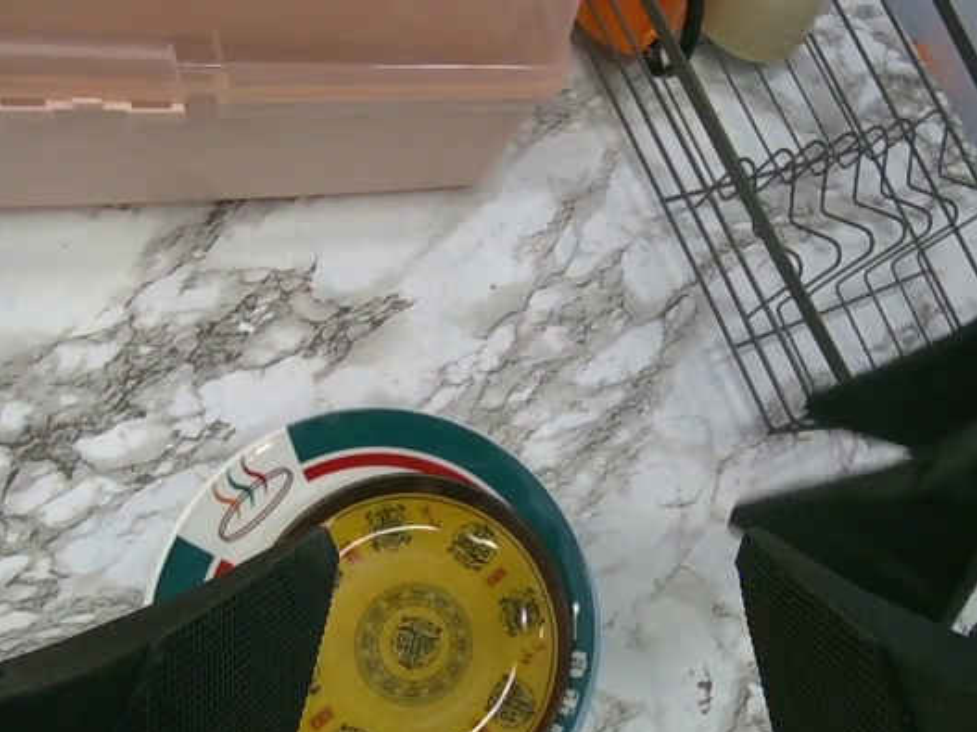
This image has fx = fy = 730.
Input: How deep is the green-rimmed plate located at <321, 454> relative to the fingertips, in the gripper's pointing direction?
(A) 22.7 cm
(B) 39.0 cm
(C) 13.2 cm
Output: C
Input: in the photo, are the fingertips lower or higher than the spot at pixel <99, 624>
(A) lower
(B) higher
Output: B
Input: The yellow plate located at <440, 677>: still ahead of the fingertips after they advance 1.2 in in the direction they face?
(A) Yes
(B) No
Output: A
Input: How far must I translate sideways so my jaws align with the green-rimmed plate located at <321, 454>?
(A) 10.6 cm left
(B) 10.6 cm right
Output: A
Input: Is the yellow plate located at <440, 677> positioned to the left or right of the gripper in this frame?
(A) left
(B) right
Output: A
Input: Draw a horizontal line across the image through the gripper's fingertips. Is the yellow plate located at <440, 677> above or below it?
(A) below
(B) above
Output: A
